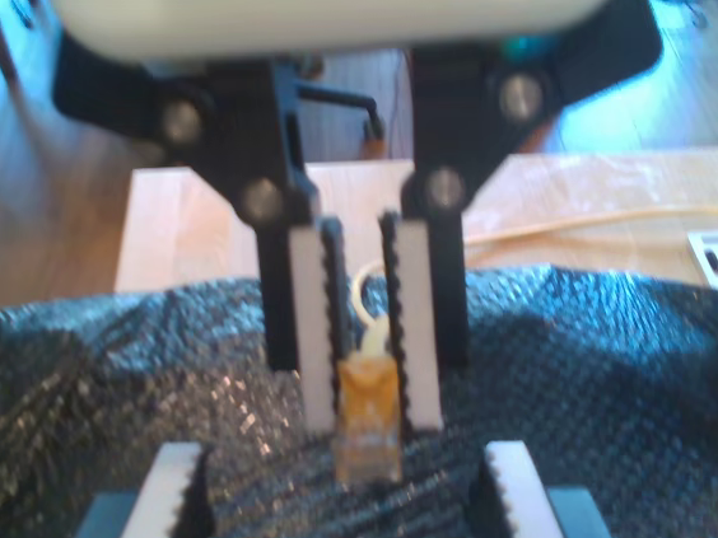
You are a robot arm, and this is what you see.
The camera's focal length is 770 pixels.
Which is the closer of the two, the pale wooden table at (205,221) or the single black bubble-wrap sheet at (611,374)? single black bubble-wrap sheet
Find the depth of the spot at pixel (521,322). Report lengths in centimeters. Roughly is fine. 48
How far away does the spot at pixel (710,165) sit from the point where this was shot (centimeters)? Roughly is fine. 70
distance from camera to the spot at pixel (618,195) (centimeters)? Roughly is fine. 68
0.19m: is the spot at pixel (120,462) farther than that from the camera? Yes.
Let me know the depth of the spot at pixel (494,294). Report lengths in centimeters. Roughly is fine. 50
